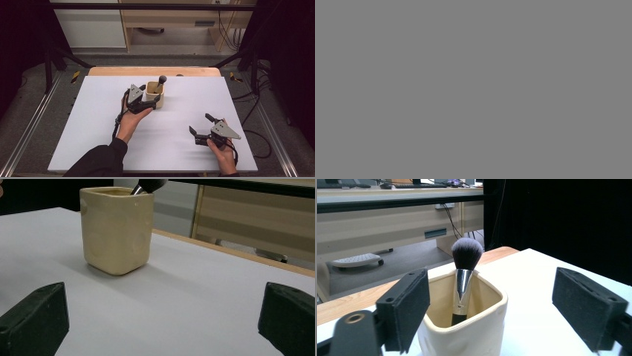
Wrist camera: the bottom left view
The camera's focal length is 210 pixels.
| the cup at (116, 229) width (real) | 9.8 centimeters |
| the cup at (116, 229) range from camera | 26.2 centimeters |
